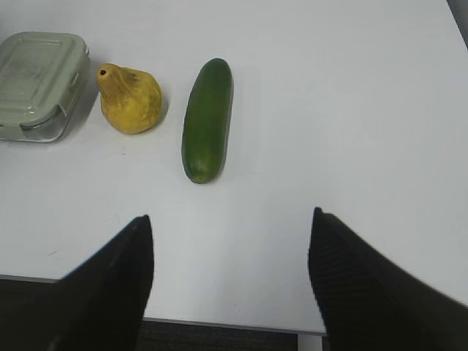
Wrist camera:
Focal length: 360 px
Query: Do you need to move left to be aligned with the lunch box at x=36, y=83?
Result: yes
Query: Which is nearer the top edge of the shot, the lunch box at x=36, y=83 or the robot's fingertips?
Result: The lunch box at x=36, y=83.
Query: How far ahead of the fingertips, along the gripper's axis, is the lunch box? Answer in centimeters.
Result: Approximately 28.9 cm.
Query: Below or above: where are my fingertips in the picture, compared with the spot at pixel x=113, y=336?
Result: Above.
